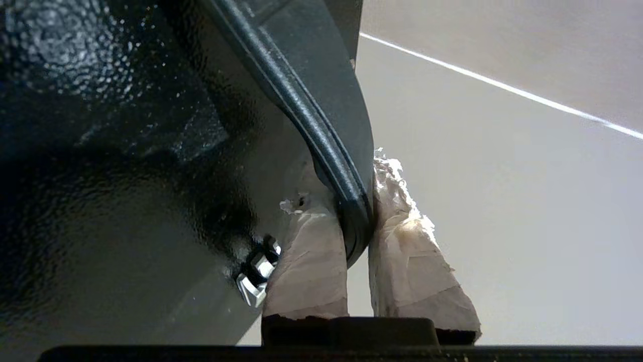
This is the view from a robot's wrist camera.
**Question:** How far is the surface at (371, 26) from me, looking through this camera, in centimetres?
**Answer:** I'd say 43.7 centimetres.

